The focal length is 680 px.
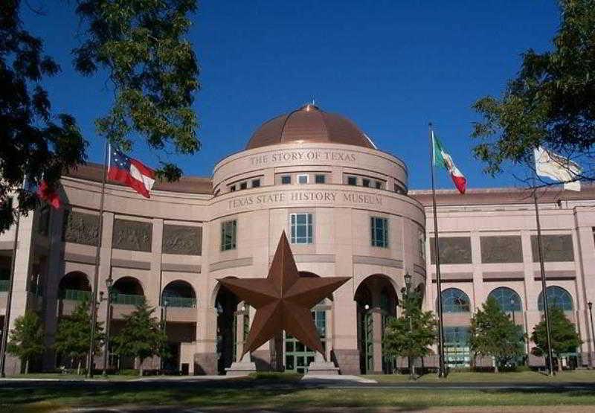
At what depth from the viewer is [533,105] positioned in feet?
67.8

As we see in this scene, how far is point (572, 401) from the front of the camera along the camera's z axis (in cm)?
1739

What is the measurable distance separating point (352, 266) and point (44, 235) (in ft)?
80.5

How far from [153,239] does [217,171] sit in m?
8.57

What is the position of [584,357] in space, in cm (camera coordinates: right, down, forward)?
(2760, 1450, 6500)

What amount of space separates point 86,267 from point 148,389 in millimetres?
35364

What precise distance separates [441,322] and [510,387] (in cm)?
1601

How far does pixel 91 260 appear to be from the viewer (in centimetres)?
5716

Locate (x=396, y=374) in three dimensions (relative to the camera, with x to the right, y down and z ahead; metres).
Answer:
(7.60, 12.96, 52.19)

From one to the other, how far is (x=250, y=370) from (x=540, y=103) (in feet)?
113

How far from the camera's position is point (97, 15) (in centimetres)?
1945

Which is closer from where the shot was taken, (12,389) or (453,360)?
(12,389)

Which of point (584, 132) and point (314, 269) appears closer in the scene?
point (584, 132)

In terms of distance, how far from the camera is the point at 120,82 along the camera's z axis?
2033cm

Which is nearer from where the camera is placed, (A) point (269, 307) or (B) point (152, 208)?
(A) point (269, 307)

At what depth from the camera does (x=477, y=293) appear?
67.6 m

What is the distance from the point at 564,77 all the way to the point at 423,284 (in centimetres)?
4292

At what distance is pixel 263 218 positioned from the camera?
54.9m

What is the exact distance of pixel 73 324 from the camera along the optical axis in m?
49.2

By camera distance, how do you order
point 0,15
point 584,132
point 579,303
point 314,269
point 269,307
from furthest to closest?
point 579,303 > point 314,269 > point 269,307 > point 584,132 > point 0,15

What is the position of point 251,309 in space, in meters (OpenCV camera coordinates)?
(-3.59, 8.11, 53.12)

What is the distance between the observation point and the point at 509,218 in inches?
2702

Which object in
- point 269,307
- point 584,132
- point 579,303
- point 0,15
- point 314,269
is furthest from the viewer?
point 579,303
